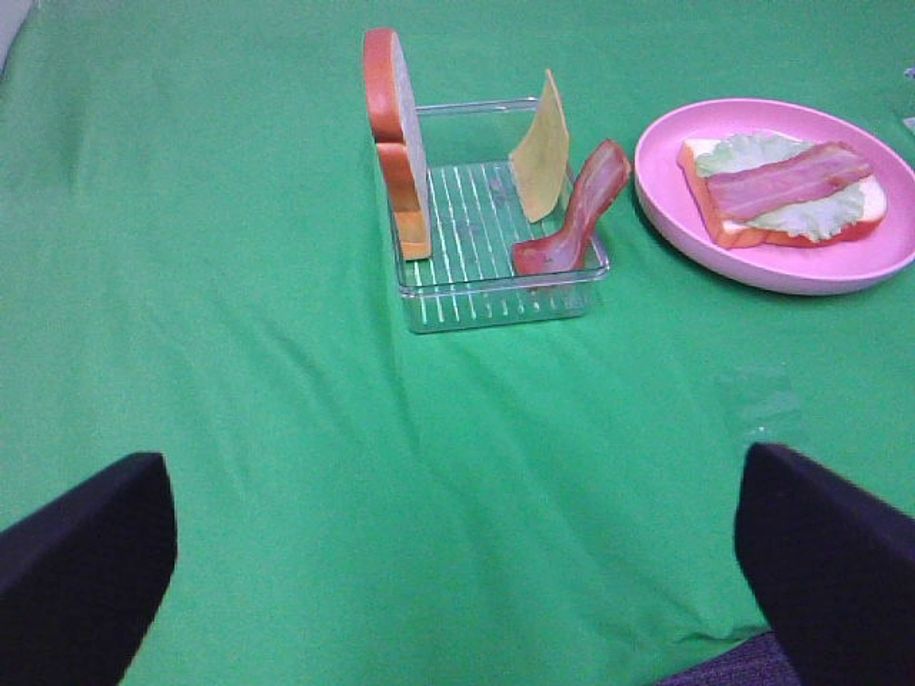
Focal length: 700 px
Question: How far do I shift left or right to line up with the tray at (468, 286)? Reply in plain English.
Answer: Just about 1.3 cm to the right.

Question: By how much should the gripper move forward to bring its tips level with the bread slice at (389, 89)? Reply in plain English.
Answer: Roughly 32.8 cm.

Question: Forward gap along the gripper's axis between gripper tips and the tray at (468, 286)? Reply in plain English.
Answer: 30.9 cm in the pointing direction.

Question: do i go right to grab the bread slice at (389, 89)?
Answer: Nope.

